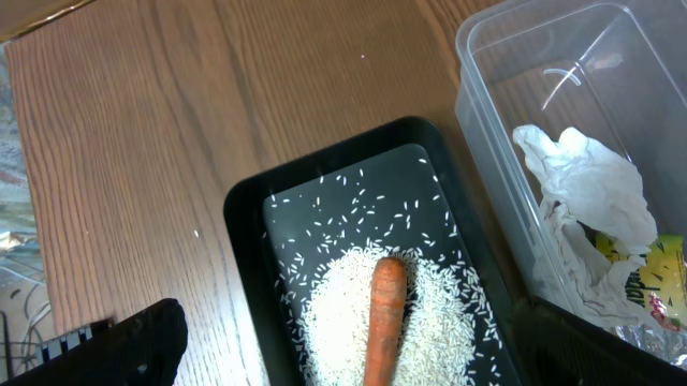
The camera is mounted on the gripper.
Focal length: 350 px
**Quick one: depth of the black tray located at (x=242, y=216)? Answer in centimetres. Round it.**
About 30 cm from the camera.

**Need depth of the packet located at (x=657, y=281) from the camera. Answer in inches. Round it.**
About 10 in.

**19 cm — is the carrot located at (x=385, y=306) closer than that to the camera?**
no

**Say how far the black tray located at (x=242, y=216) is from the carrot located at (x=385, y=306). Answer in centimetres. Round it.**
It comes to 14 cm.

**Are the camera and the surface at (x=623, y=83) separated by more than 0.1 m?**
yes

